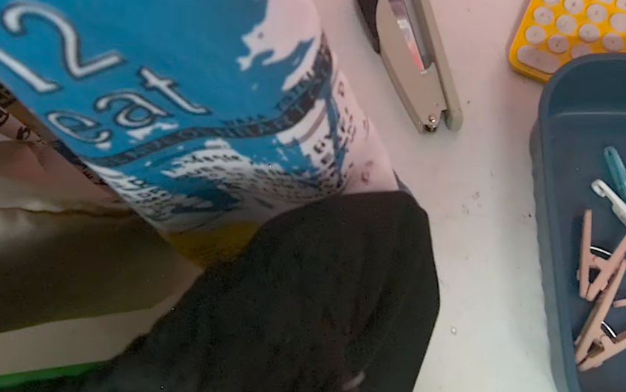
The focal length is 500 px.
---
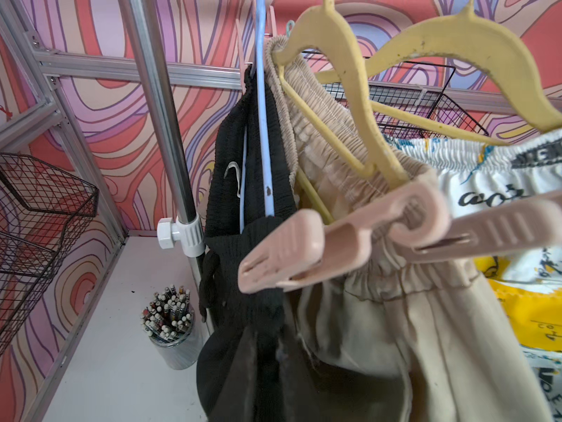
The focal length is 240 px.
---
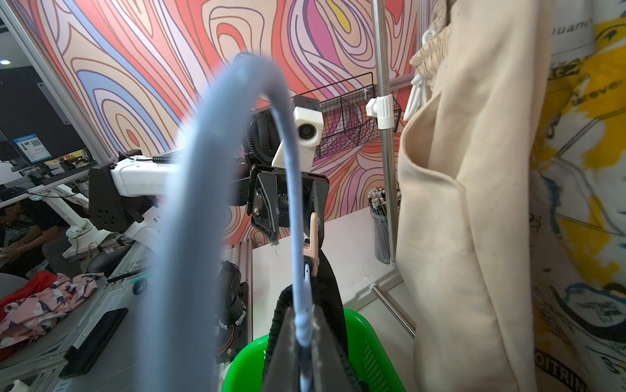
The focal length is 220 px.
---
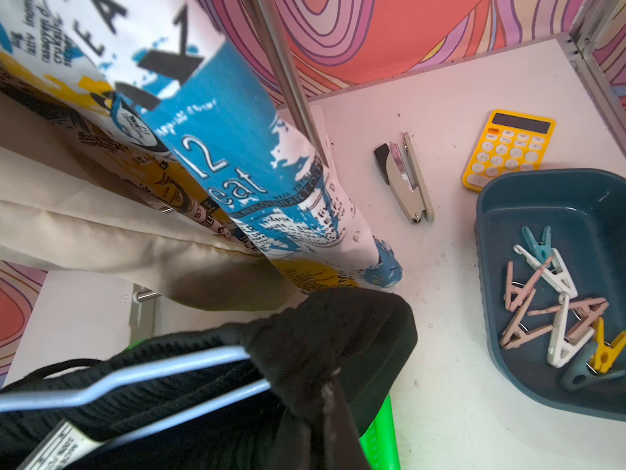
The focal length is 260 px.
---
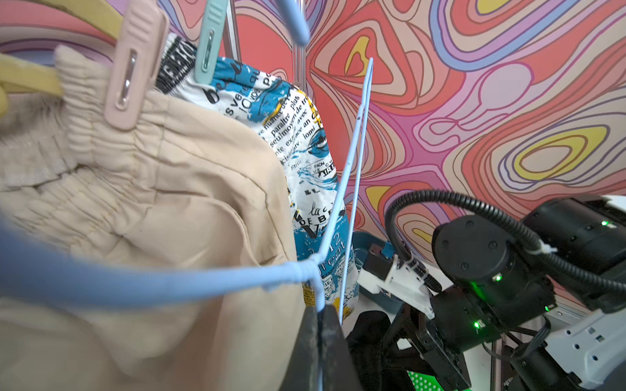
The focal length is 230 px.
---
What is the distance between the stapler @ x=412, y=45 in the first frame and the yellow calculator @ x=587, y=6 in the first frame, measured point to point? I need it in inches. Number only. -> 6.3
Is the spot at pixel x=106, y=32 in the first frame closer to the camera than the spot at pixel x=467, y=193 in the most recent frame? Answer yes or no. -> yes
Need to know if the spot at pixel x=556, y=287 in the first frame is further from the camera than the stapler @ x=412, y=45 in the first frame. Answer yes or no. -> no
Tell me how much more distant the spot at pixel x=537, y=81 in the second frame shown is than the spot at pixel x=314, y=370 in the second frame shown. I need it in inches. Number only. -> 1.4
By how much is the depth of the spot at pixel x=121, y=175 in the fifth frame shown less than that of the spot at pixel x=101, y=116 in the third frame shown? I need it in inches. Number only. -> 18.5
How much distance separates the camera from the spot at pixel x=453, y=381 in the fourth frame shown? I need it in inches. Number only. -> 12.8
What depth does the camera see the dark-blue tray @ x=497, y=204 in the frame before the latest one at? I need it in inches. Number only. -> 14.8
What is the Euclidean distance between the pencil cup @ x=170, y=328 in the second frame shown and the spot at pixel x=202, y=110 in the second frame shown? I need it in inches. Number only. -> 16.6
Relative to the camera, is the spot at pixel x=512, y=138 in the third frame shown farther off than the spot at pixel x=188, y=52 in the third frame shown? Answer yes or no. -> no
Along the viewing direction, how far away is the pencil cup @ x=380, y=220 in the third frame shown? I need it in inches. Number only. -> 21.7
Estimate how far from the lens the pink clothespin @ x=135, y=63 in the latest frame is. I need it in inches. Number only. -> 4.2
